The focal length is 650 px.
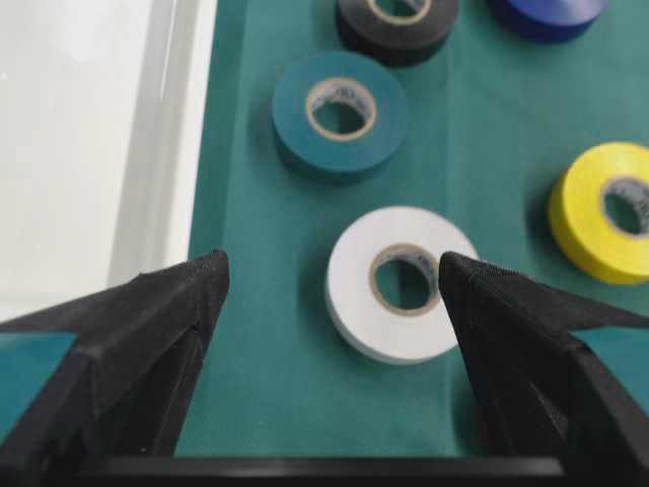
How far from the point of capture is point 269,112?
1.148ft

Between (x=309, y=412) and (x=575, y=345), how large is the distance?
217 millimetres

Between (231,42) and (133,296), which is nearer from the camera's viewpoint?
(133,296)

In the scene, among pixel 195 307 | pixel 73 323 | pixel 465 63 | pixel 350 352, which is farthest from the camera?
pixel 465 63

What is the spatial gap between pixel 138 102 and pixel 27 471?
0.287m

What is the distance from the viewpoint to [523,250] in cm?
33.9

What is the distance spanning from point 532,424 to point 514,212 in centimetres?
23.7

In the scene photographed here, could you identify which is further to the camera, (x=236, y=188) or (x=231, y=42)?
(x=231, y=42)

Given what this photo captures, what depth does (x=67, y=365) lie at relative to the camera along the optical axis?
9.3 centimetres

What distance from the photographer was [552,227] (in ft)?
1.128

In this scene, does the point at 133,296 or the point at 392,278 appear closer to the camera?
the point at 133,296

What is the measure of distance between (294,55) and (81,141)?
126 millimetres

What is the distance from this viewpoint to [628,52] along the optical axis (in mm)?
391

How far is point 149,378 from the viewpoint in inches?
5.38

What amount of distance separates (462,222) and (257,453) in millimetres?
156

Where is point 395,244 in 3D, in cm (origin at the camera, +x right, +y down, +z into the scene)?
(4.0, 0.2, 31.3)

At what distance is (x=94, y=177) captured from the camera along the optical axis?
325 millimetres

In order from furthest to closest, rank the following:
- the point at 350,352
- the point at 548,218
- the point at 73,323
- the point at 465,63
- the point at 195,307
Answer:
the point at 465,63 > the point at 548,218 > the point at 350,352 > the point at 195,307 > the point at 73,323

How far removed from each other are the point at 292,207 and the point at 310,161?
0.025m

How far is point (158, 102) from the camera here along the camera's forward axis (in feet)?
1.125

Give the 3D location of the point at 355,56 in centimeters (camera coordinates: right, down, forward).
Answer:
(2.3, -10.0, 35.1)

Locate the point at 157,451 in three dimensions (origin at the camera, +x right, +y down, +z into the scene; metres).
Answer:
(-0.030, 0.041, 0.125)

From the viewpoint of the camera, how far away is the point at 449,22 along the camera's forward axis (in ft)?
1.200
